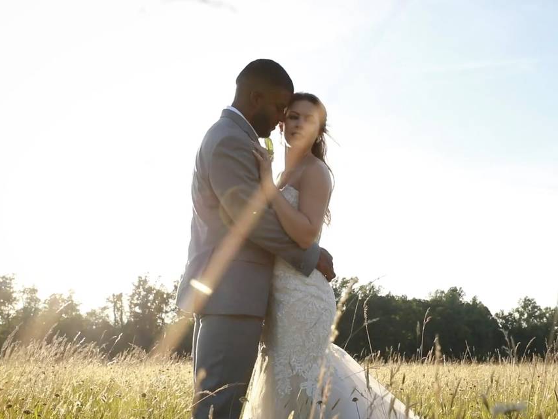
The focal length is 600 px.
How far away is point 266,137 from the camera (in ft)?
14.5

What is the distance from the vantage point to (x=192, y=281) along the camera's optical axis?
3.93m

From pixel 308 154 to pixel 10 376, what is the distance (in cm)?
387

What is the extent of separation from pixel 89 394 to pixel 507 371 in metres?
4.39

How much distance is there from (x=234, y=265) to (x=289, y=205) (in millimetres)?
556

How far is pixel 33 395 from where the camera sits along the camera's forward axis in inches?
206

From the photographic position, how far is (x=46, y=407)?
4603mm

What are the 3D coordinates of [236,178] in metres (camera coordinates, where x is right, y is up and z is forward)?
(-0.28, 0.20, 3.89)

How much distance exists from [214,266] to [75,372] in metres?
4.37

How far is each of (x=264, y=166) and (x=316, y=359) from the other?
1.38 meters

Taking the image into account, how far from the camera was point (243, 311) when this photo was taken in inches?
149

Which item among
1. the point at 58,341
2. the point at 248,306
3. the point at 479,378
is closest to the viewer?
the point at 248,306

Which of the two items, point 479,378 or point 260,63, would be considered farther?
point 479,378

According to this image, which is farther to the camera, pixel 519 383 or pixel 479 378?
pixel 479 378

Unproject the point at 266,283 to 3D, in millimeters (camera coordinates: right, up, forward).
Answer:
(-83, -493, 3996)

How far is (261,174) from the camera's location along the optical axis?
404 centimetres

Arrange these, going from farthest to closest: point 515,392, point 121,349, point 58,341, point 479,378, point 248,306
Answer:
point 121,349 > point 479,378 > point 58,341 > point 515,392 > point 248,306

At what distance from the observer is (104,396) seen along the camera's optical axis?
498 cm

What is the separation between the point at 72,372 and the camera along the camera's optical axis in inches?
287

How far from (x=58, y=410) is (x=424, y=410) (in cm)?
293

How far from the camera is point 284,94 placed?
170 inches

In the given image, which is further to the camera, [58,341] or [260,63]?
[58,341]

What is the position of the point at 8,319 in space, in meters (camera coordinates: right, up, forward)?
(-26.89, -10.94, 59.53)
